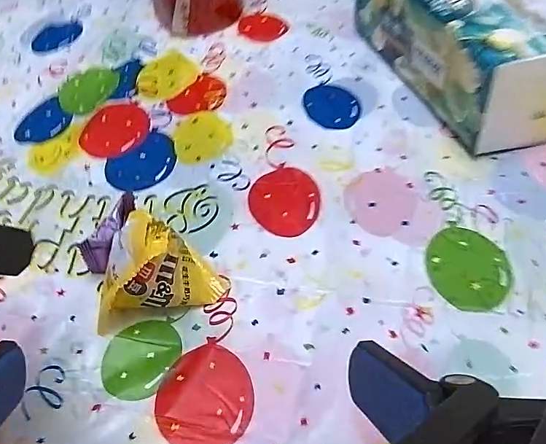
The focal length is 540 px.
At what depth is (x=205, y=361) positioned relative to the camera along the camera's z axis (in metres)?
0.225

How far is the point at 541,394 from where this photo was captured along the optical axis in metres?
0.207

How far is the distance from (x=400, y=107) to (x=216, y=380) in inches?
8.17

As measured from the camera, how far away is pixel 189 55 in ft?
1.244

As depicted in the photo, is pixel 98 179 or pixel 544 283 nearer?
pixel 544 283

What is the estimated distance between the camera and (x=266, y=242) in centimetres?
26.7

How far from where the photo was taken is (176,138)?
1.046ft

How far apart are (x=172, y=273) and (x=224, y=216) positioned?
0.061 m

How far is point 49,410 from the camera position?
0.207m

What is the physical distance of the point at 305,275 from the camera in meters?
0.254

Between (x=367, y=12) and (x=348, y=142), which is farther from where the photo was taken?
(x=367, y=12)

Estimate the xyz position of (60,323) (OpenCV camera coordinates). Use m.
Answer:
(-0.097, 0.047, 0.236)

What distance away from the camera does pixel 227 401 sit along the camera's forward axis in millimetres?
213

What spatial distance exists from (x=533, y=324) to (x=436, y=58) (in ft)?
0.527

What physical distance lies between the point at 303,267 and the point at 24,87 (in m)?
0.252

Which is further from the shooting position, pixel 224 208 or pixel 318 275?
pixel 224 208

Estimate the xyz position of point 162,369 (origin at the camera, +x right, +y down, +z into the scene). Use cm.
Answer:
(-4.6, 6.3, 22.3)
